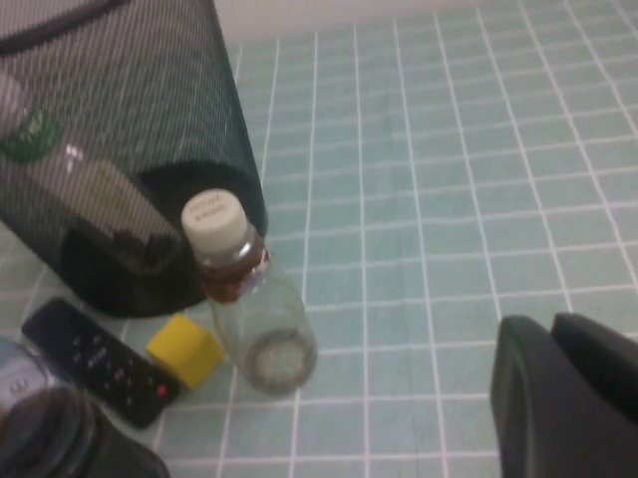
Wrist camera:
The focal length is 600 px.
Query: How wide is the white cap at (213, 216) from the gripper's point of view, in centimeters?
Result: It's about 3.2 centimeters across.
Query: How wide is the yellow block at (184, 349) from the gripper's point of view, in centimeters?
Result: It's about 4.7 centimeters across.
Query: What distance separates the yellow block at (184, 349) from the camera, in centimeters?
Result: Around 42.0 centimeters.
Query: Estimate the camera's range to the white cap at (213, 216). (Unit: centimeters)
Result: It's about 31.7 centimeters away.
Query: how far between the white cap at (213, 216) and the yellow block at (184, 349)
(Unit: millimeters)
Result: They're about 139 millimeters apart.
